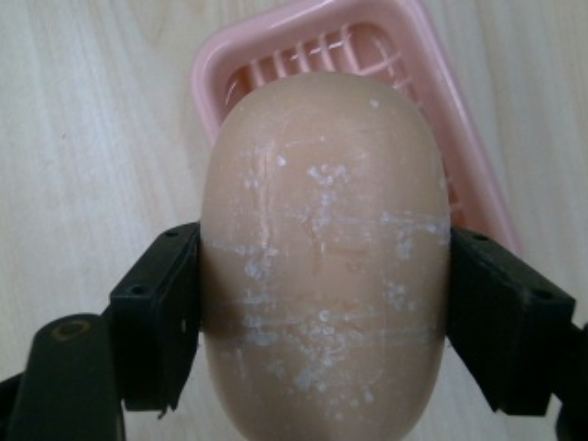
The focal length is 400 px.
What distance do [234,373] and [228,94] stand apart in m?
0.093

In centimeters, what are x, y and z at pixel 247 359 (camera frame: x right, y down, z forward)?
(-0.9, 2.6, 7.5)

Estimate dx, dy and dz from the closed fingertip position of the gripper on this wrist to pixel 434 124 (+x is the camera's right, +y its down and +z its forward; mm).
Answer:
(44, -40, 28)

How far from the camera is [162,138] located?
162 mm

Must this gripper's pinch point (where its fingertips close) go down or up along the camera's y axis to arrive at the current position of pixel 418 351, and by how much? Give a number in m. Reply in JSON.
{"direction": "down", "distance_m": 0.019}

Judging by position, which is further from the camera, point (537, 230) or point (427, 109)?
point (537, 230)

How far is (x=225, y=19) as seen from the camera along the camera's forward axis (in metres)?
0.163

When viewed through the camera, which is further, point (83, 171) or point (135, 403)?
point (83, 171)

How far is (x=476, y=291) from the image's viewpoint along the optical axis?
78mm

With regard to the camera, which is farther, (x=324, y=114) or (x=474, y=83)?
(x=474, y=83)

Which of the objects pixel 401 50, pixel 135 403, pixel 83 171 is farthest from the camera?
pixel 83 171

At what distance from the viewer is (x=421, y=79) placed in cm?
13.7

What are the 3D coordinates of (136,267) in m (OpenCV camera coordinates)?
(-0.029, 0.009, 0.073)

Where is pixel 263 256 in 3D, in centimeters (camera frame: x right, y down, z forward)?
(-0.6, 0.6, 7.2)

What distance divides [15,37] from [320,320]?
0.176 metres

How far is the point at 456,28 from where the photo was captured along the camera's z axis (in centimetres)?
16.6

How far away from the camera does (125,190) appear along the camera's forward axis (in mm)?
161

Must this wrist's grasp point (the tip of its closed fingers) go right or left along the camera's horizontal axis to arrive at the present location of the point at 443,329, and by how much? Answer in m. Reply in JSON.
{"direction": "right", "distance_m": 0.026}

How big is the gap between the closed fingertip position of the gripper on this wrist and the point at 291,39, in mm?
70

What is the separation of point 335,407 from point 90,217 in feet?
0.430

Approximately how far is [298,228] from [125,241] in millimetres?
114

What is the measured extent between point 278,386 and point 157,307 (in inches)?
1.08

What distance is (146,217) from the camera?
161 millimetres

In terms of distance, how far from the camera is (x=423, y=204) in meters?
0.074

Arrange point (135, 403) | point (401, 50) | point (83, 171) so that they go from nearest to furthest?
point (135, 403) → point (401, 50) → point (83, 171)

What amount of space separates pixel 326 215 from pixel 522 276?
3.6 centimetres

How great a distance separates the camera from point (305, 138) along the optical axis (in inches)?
2.80
